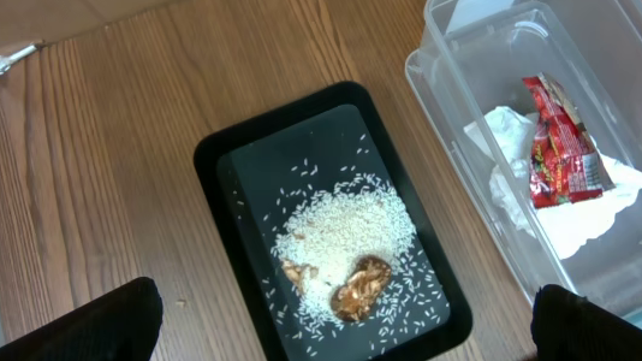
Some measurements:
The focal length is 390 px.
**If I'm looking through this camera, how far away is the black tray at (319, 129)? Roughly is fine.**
42 cm or so.

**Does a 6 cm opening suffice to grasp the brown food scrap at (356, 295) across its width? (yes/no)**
yes

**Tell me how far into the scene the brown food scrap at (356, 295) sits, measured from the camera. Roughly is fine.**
The camera is 38 cm from the brown food scrap at (356, 295).

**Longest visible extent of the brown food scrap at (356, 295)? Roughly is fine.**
Probably 7 cm.

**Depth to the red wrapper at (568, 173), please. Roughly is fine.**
Depth: 36 cm.

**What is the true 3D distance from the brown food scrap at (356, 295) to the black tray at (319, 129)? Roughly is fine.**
Estimated: 18 cm.

